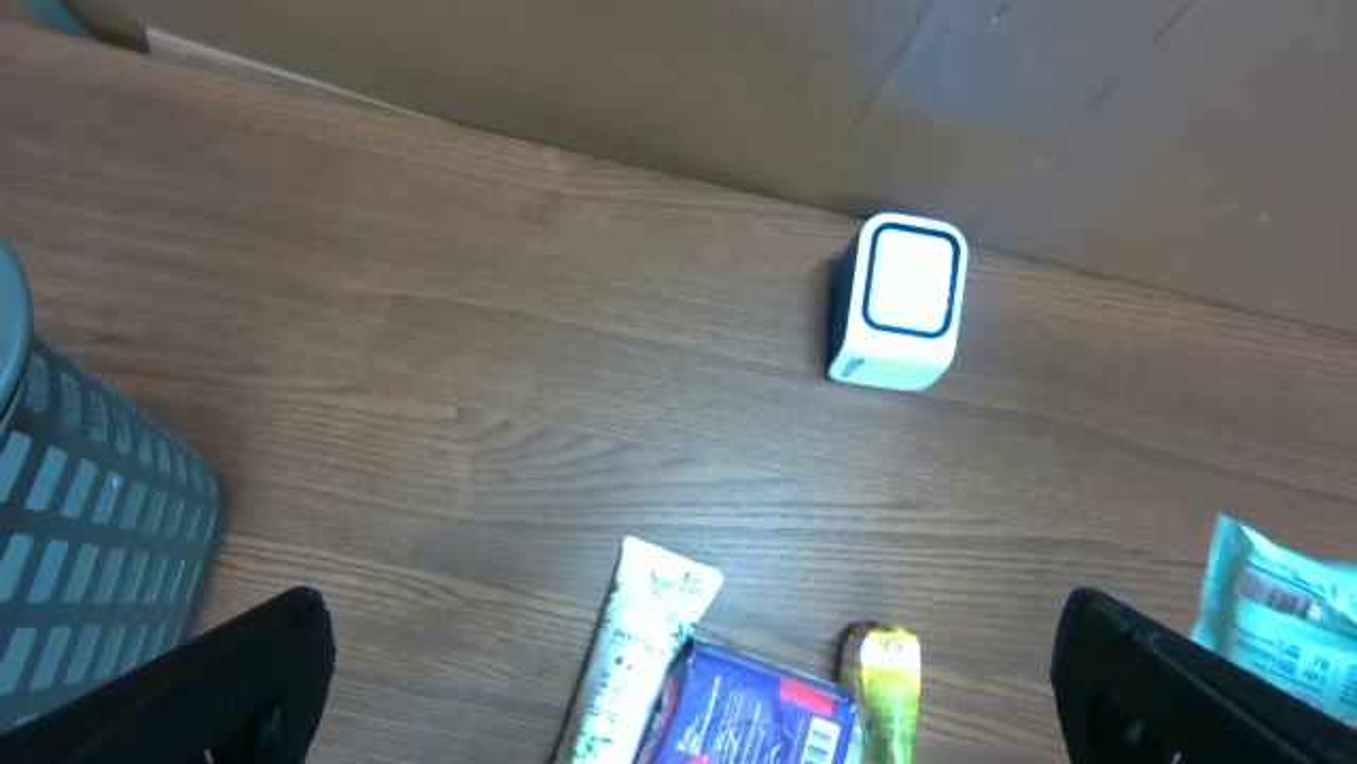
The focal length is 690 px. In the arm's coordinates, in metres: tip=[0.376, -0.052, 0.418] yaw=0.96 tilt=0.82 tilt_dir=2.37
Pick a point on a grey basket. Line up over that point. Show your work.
Grey basket: at (111, 499)
Going straight down, the gripper lands at: (577, 628)
Error right in the picture ≈ -0.235 m
Error up in the picture ≈ 0.057 m
Picture right, in the arm's axes = (cos(yaw), sin(yaw)) = (cos(0.96), sin(0.96)) = (0.574, 0.819)
Picture up, in the arm's axes = (-sin(yaw), cos(yaw)) = (-0.819, 0.574)
Move = error right * picture right + error up * picture up = -0.235 * (0.574, 0.819) + 0.057 * (-0.819, 0.574) = (-0.182, -0.160) m
Goal = tip + move = (0.376, -0.052) + (-0.182, -0.160) = (0.194, -0.212) m
Distance to move = sqrt((-0.182)^2 + (-0.160)^2) = 0.242 m
Already lined up (within 0.02 m)? 0.242 >= 0.02, so no
